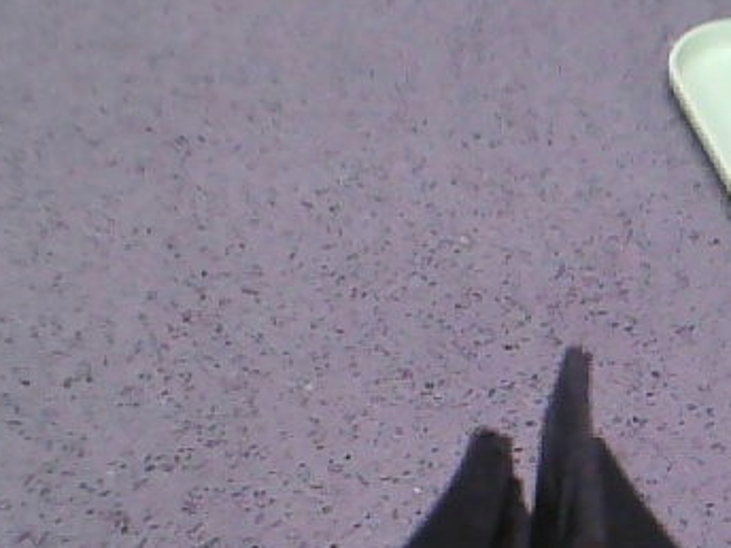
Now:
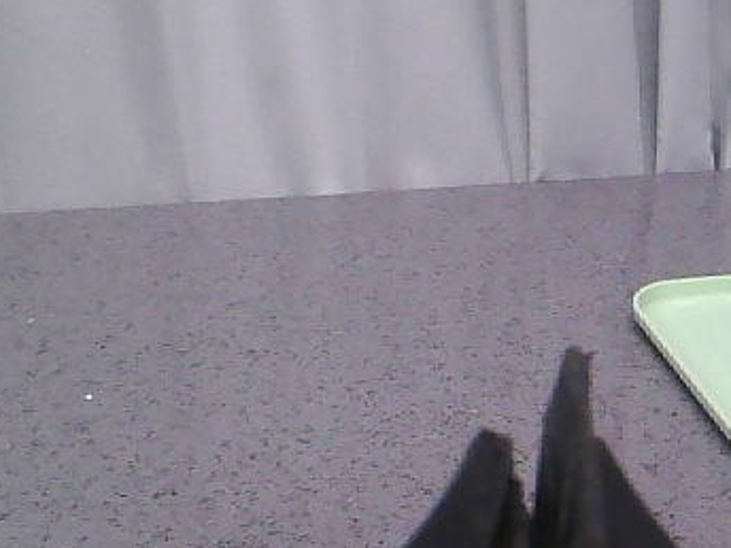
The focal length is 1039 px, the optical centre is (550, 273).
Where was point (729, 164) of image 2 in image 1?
out of view
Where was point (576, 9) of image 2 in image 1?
out of view
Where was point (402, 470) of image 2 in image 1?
[374, 339]
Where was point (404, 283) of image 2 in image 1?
[375, 19]
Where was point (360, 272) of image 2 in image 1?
[318, 0]
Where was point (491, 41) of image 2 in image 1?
out of view
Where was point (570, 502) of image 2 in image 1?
on the gripper
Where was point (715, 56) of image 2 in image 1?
out of view
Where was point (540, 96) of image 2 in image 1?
out of view
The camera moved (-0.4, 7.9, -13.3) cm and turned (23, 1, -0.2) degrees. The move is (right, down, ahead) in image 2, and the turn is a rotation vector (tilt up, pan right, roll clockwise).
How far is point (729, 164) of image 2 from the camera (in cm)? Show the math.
Same point in image 1: out of view, so can't triangulate
Depth by eye ≈ 89.4 cm
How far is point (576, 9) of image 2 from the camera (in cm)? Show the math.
Same point in image 1: out of view, so can't triangulate
Depth by eye ≈ 79.1 cm
